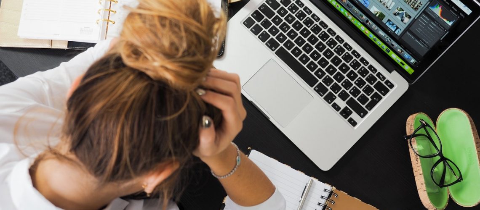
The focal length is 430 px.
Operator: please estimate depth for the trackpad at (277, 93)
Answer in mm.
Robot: 782 millimeters
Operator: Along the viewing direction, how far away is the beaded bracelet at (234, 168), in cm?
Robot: 67 centimeters
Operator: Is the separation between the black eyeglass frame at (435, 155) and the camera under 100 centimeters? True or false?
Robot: True
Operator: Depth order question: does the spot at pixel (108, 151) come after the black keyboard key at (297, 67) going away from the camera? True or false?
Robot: False
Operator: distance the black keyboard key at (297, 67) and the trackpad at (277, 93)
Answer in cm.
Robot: 6 centimeters
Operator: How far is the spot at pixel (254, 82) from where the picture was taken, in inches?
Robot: 31 inches
